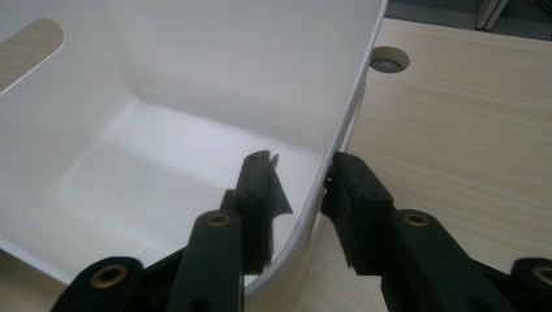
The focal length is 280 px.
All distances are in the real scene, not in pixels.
Q: How far is pixel 234,91 from pixel 479,142? Round it.
A: 23 cm
Q: How far is pixel 261,243 from pixel 361,229? Round it.
A: 3 cm
Q: How far is pixel 48,291 from pixel 337,247? Round it.
A: 22 cm
Q: I'm trying to figure out how much farther back pixel 234,91 is than pixel 337,247. Any idea? Round it.
A: 5 cm
Q: does pixel 48,291 exceed 10 cm in distance from the camera
(Y/N)
A: Y
Q: Which one is less deep in the scene, pixel 483,212 or pixel 361,229?
A: pixel 361,229
Q: From where the camera stands, is pixel 261,243 or pixel 479,142 closer?
A: pixel 261,243
